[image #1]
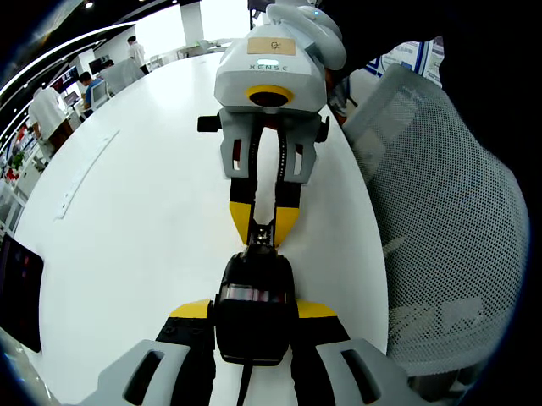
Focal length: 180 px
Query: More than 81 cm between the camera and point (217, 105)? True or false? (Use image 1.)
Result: false
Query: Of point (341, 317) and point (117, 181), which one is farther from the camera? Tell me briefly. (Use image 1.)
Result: Probably point (117, 181).
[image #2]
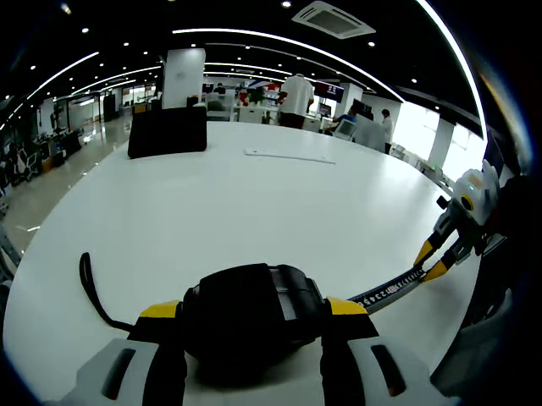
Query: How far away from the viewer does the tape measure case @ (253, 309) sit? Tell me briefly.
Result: The tape measure case @ (253, 309) sits about 6.6 cm away.
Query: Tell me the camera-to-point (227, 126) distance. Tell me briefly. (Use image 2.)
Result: Somewhere near 72.6 cm.
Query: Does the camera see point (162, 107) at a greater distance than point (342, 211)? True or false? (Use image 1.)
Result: true
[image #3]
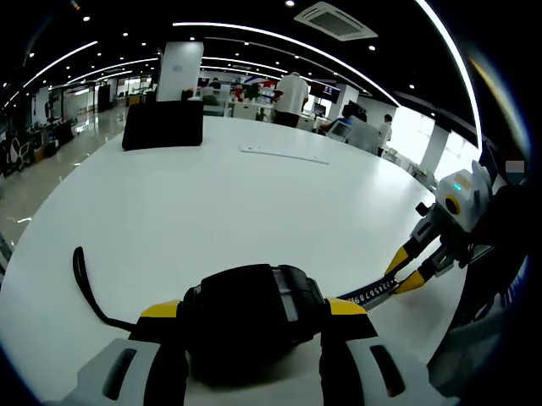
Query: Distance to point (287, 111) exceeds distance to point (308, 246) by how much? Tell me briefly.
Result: About 220.6 cm.
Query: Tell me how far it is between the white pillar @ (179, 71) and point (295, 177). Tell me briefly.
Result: approx 523.2 cm
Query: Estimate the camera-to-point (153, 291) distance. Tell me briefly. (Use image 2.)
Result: Estimated at 13.3 cm.
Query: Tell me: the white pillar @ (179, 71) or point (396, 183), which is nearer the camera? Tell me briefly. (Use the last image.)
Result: Point (396, 183) is nearer the lens.
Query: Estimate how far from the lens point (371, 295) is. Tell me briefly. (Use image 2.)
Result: Estimated at 16.2 cm.
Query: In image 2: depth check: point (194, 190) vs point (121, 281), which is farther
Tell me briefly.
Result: Looks like point (194, 190).
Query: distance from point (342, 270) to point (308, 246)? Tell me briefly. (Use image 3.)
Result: About 5.4 cm, straight-line.
